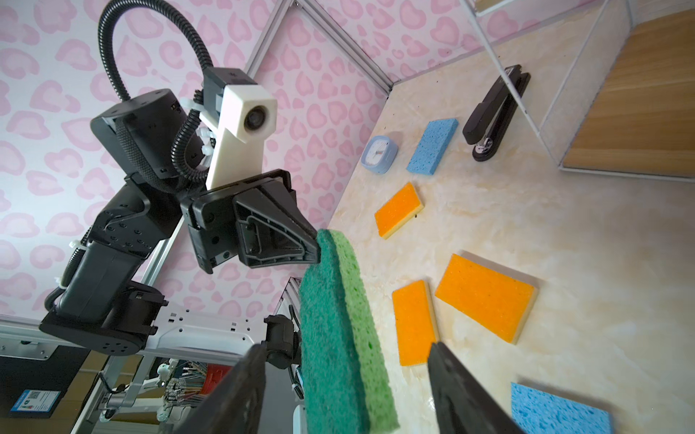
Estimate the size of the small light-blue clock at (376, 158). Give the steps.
Physical size ≈ 9.3 cm
Endpoints: (371, 170), (387, 137)
Size in pixels = √((387 - 371)² + (170 - 137)²) = 37 px
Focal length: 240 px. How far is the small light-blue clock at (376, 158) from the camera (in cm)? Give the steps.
Depth = focal length × physical size / size in pixels = 240 × 9.3 / 37 = 60.3 cm
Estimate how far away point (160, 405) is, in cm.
93.7
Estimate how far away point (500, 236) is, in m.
0.36
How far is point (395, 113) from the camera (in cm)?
73.4
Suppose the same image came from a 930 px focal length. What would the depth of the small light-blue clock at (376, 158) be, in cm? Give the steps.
Depth = focal length × physical size / size in pixels = 930 × 9.3 / 37 = 233.8 cm
